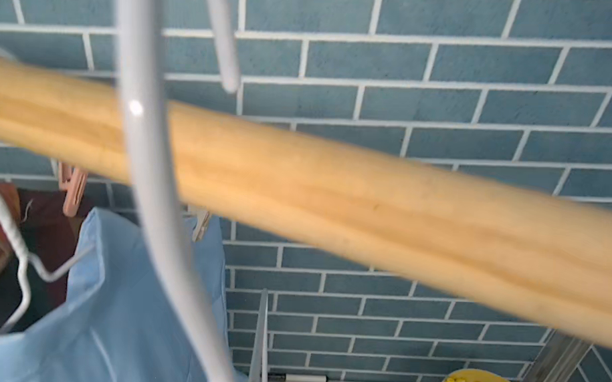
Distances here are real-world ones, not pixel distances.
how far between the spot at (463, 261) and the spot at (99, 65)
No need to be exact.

436 mm

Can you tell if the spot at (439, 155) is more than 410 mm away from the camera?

Yes

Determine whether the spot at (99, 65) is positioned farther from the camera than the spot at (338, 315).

No

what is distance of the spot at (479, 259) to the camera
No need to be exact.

113 mm

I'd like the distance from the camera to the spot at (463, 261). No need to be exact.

114 mm

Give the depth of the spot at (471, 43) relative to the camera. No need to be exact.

491 mm

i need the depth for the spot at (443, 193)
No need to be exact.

118 mm

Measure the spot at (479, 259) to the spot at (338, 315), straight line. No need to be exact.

580 mm

